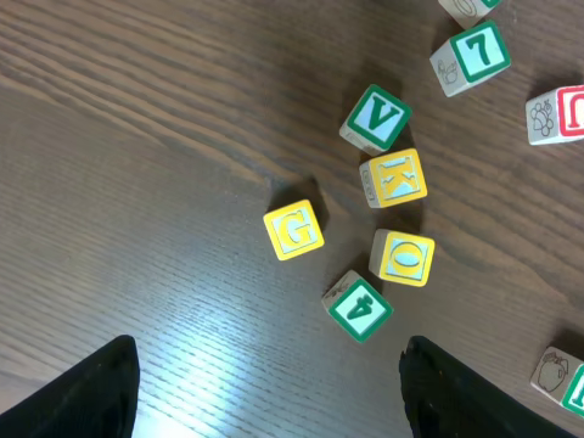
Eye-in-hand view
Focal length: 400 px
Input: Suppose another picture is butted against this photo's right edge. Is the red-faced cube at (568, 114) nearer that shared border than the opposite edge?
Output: Yes
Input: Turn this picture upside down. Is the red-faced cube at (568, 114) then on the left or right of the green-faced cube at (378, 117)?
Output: Left
